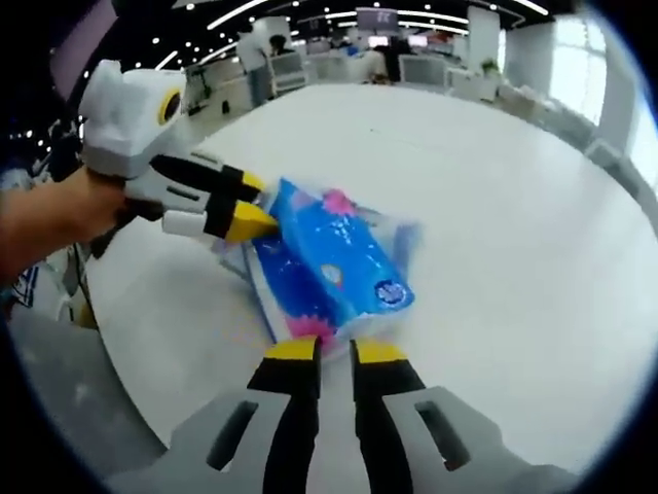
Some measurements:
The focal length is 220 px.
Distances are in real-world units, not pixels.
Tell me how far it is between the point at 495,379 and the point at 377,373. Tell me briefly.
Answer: roughly 0.139 meters
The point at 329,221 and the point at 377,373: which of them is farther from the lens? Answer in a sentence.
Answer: The point at 329,221 sits farther back.
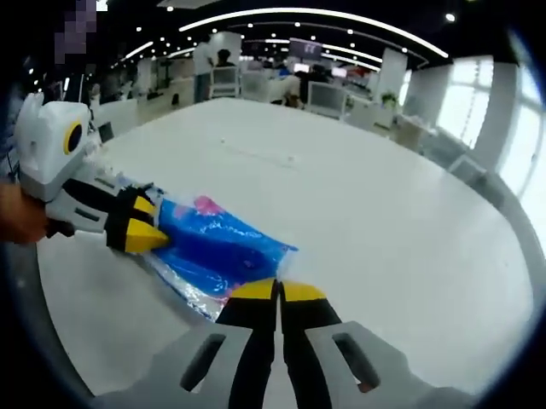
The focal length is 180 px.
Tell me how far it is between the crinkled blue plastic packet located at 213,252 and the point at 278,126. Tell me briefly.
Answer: roughly 0.570 meters
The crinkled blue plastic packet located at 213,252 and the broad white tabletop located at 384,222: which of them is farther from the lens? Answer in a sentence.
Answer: The broad white tabletop sits farther back.
